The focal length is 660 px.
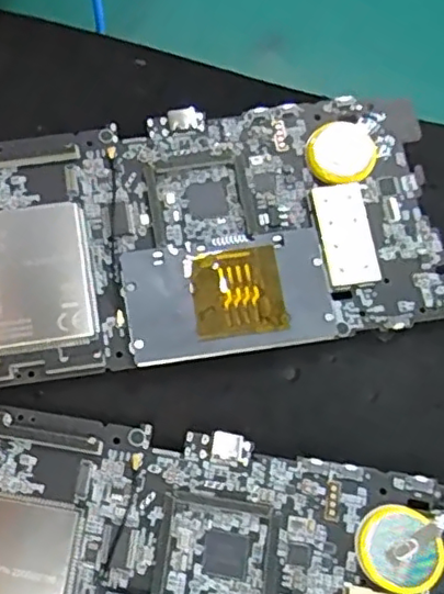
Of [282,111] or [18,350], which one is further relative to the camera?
[282,111]

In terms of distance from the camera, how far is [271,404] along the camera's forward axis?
0.19 metres

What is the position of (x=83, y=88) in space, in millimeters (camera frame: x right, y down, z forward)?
(-44, -67, 208)

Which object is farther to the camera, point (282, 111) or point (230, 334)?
point (282, 111)

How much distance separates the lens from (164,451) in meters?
0.18

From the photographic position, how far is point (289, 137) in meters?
0.21

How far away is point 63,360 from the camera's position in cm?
18.1

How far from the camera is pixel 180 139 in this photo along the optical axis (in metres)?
0.20

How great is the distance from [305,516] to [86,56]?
15.5cm

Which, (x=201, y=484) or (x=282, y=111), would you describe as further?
(x=282, y=111)

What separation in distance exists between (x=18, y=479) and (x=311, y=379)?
0.284 ft

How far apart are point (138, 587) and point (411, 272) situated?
115 millimetres

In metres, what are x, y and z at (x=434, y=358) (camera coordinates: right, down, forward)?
(0.060, 0.018, 0.202)

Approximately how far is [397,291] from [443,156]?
0.06m

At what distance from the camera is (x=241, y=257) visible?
0.19 meters

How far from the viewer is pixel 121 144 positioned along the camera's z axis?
0.20 meters

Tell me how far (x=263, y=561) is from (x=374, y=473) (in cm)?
3.7

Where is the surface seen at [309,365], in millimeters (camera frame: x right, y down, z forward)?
(24, 19, 196)

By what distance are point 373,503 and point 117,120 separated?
0.432 ft

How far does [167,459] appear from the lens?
0.583 feet

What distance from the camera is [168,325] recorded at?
0.18 meters
